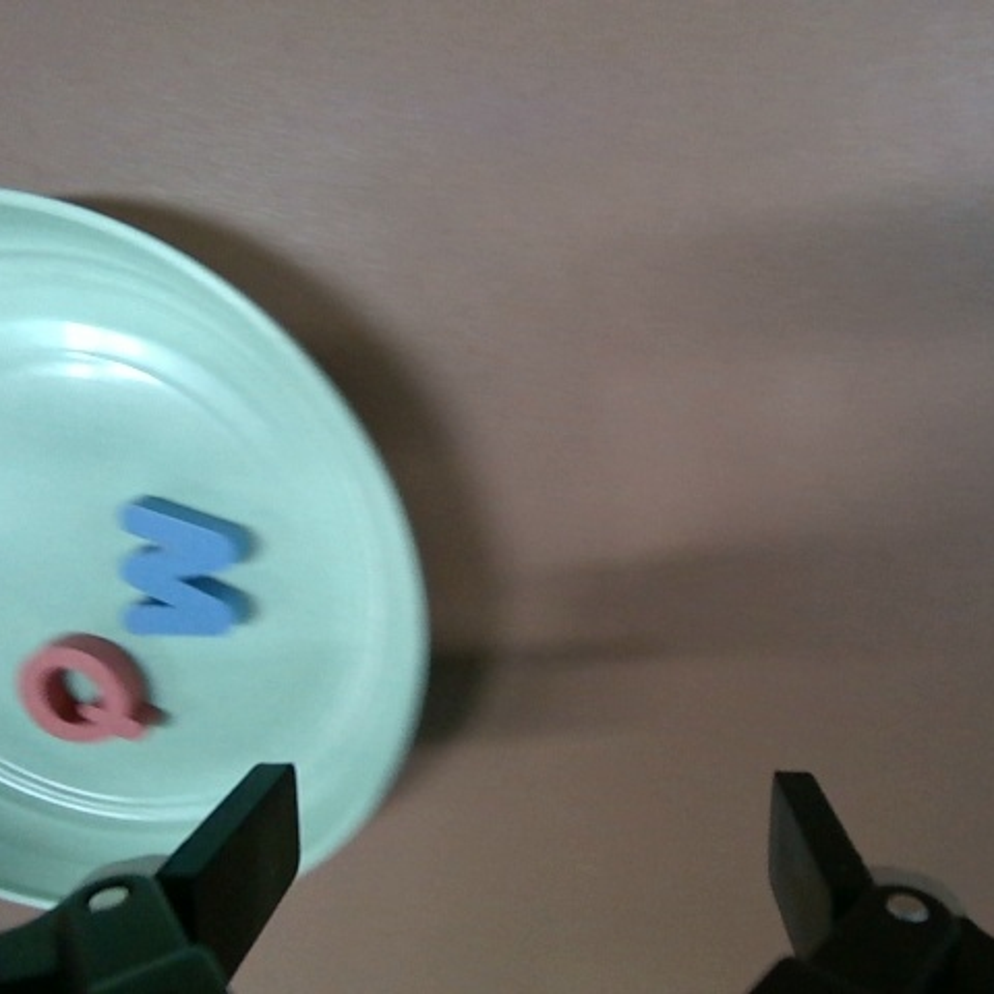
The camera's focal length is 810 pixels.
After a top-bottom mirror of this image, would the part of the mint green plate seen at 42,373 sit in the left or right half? left
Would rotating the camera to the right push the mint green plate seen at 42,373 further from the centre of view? yes
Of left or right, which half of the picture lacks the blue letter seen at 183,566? right
